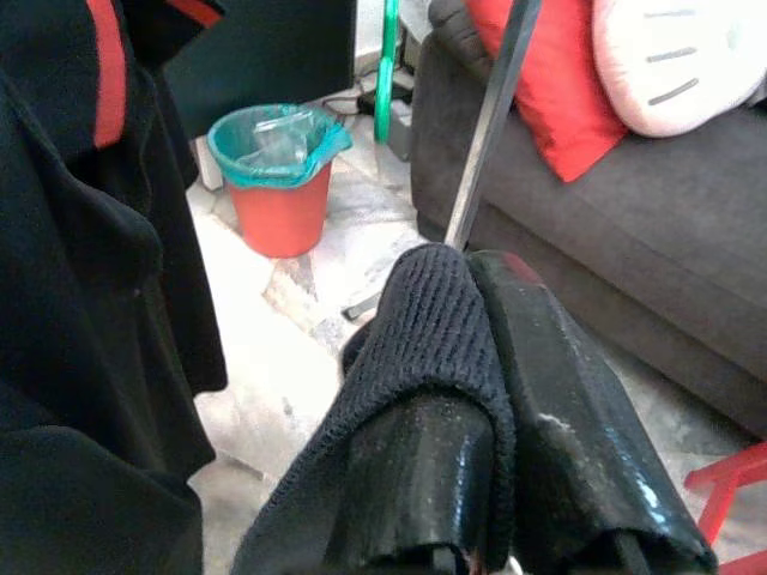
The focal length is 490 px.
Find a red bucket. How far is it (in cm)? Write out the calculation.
Location: (281, 221)
Endpoints: (239, 223), (325, 207)
Apparent size = sqrt((325 - 239)^2 + (223 - 207)^2) = 87 px
Actual size: about 18.7 cm
Depth = focal length * actual size / apparent size = 490 * 18.7 / 87 = 105.3 cm
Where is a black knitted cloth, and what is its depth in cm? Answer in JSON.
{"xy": [429, 340], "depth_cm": 6.1}
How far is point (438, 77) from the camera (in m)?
0.871
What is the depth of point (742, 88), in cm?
67.8
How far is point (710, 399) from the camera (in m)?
0.842
